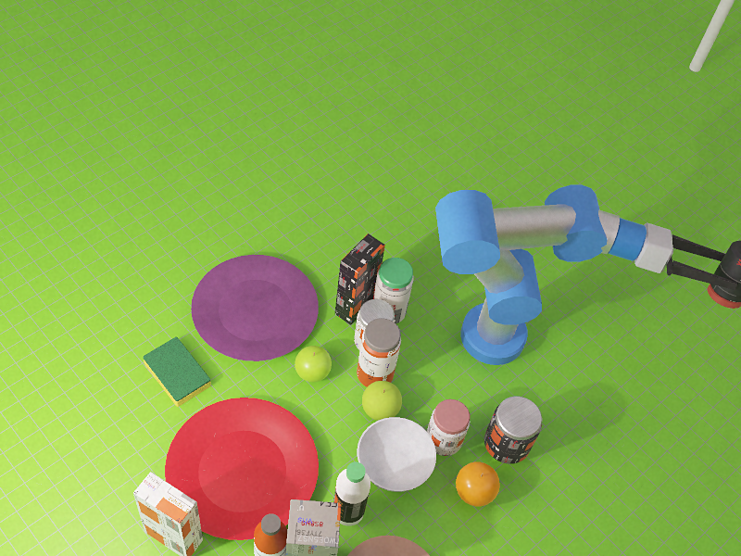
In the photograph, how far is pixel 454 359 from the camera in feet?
6.16

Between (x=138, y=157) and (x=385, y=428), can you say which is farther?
(x=138, y=157)

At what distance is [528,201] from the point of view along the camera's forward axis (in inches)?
83.39

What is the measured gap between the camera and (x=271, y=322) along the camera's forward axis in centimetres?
188.4

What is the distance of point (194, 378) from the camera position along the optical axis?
177.5cm

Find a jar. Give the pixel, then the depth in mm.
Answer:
(513, 430), 1679 mm

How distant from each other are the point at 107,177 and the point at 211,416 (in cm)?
61.5

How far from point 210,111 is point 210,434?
79.3 cm

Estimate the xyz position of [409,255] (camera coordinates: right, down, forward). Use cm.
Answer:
(8.1, -4.7, 200.8)

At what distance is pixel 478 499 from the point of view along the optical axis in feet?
5.47

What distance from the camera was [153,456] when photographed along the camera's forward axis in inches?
67.42

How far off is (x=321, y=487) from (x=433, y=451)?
20.6 centimetres

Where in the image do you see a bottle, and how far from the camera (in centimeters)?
[270, 537], 150.3 centimeters

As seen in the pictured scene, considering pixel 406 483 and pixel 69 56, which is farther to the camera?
pixel 69 56

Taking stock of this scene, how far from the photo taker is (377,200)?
6.833ft

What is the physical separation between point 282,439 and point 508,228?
21.62 inches

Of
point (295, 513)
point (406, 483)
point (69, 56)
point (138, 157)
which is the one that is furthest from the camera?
point (69, 56)

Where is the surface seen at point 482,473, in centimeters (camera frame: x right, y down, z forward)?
(19.0, 33.4, 166.2)

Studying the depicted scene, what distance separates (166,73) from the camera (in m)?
2.24
